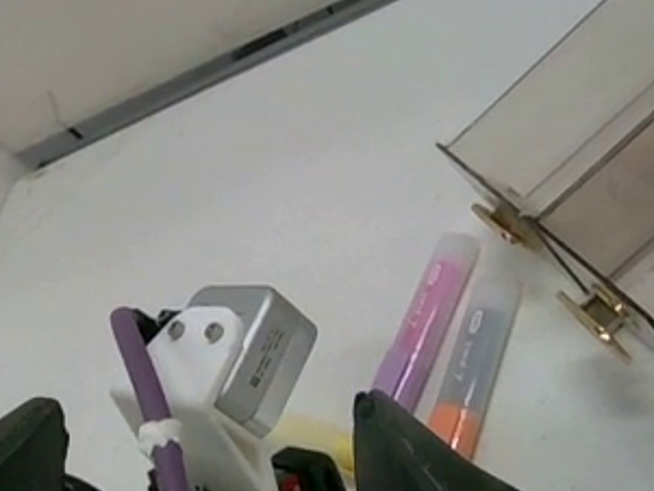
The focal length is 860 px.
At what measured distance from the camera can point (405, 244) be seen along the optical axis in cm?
50.3

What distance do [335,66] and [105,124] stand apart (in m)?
0.341

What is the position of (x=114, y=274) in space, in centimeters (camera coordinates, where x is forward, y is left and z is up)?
(70.3, 17.8, -2.4)

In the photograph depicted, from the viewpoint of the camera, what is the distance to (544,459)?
37.1 centimetres

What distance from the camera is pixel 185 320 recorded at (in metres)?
0.259

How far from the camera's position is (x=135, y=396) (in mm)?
248

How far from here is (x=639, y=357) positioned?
373mm

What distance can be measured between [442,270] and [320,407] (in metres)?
0.099

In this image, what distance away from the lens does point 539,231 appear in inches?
14.34

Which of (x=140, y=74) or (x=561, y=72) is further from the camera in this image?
(x=140, y=74)

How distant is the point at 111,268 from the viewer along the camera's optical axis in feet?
2.341

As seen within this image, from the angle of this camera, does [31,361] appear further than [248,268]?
Yes

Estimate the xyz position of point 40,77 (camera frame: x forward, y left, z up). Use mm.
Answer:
(885, 300, 177)

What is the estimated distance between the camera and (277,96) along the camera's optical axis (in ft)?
2.324

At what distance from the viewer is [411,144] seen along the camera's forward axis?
558 mm

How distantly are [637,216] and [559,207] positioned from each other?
4.4 cm

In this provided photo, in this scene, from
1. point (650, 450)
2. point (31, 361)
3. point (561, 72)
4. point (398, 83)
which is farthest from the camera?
point (31, 361)

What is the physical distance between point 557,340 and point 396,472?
311mm

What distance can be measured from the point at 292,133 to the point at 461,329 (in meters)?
0.279

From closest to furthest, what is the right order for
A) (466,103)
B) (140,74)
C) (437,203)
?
(437,203) → (466,103) → (140,74)

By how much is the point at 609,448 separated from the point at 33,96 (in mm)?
744

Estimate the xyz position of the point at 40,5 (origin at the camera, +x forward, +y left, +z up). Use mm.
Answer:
(805, 272, 228)

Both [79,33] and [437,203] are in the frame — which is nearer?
[437,203]
